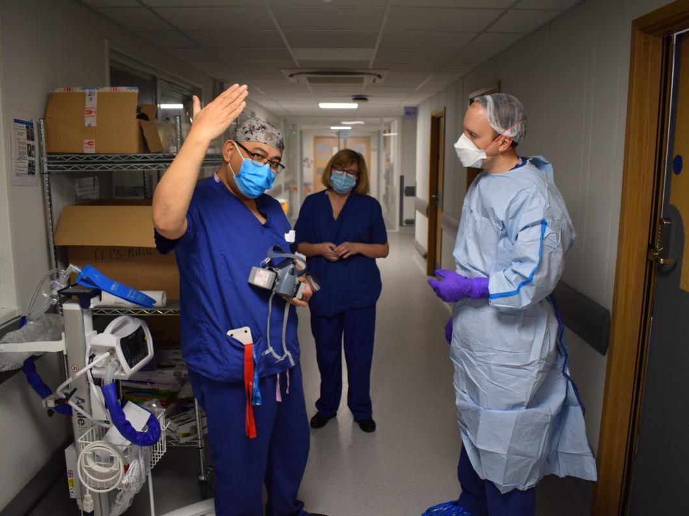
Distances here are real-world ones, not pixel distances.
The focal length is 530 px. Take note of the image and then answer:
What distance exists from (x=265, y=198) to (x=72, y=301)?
76 cm

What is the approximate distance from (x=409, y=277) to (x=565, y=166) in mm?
3958

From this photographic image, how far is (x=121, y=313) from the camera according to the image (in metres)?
2.21

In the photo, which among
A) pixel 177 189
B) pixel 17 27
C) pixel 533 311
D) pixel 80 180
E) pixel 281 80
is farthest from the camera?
pixel 281 80

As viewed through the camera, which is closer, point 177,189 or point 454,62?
point 177,189

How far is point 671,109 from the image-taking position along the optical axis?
186 cm

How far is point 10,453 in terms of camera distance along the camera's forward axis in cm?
202

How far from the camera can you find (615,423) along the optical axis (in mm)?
2045

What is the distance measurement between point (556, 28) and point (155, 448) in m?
2.67

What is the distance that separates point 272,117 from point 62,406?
7579 mm

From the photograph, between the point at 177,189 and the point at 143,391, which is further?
the point at 143,391

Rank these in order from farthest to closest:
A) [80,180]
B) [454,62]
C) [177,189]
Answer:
[454,62]
[80,180]
[177,189]

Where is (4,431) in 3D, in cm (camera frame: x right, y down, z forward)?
(-125, 64, 199)

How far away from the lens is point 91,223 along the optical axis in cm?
225

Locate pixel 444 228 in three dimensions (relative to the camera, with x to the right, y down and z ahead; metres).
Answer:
(1.07, -0.32, 5.65)

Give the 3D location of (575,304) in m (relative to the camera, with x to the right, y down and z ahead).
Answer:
(1.02, 0.21, 2.34)

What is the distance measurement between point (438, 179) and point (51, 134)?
4.90m

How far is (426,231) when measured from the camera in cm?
745

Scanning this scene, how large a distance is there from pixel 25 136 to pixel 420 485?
2.21 meters

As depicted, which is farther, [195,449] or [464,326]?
[195,449]

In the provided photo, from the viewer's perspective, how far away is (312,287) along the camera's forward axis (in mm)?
1829

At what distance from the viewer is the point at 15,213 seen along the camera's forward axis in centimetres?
209

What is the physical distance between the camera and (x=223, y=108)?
1.41 m
